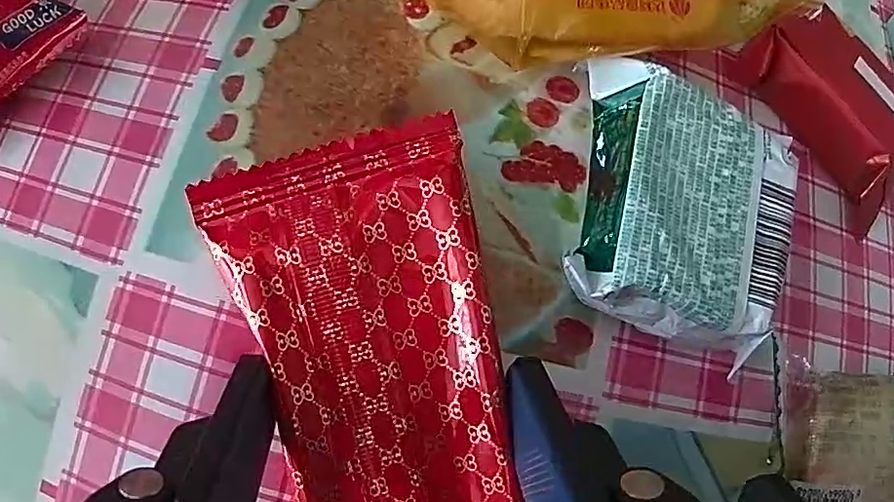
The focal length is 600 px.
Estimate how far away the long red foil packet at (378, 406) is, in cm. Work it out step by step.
Physical size ≈ 4.5 cm
Edge pixels: (280, 434), (500, 372)
Apparent size = √((500 - 280)² + (434 - 372)²) = 229 px
Distance from the camera = focal length · physical size / apparent size = 600 · 4.5 / 229 = 11.8 cm
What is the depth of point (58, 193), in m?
0.147
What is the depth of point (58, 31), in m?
0.147
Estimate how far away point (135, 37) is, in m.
0.163
